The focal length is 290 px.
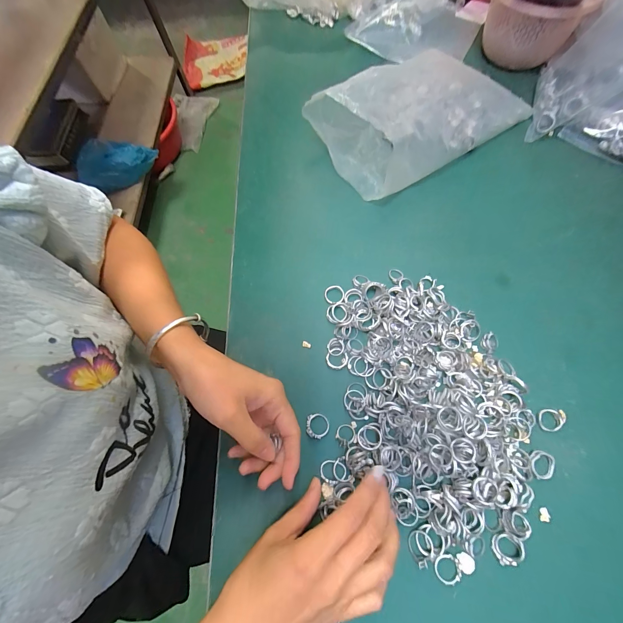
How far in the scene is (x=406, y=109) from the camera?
0.335 m

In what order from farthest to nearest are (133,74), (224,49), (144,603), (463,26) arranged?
(224,49) → (133,74) → (463,26) → (144,603)

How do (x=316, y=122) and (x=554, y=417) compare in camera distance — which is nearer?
(x=554, y=417)

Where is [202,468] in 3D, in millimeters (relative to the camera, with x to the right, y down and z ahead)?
(-150, 215, 403)

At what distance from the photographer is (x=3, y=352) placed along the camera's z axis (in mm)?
167

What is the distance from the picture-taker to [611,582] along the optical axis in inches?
9.11

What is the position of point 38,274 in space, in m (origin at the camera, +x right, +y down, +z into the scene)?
(-0.199, -0.027, 0.214)

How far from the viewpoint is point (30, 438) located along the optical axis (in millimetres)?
166

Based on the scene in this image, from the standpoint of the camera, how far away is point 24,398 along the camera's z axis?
164 millimetres

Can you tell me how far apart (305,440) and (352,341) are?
0.109m

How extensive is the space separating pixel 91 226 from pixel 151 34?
94.13 inches

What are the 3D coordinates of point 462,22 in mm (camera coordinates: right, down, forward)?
(245, -469, 478)

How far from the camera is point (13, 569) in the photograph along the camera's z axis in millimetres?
151

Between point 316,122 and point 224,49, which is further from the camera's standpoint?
point 224,49

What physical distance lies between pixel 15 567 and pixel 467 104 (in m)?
0.602

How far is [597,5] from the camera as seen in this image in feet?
1.204

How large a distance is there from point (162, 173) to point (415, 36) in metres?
1.296

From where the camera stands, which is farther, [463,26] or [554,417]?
[463,26]

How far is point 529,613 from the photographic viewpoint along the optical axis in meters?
0.227

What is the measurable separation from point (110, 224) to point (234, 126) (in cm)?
137.2

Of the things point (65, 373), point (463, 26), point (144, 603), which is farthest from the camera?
point (463, 26)

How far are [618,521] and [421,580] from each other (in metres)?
0.174

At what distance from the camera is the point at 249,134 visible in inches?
17.40
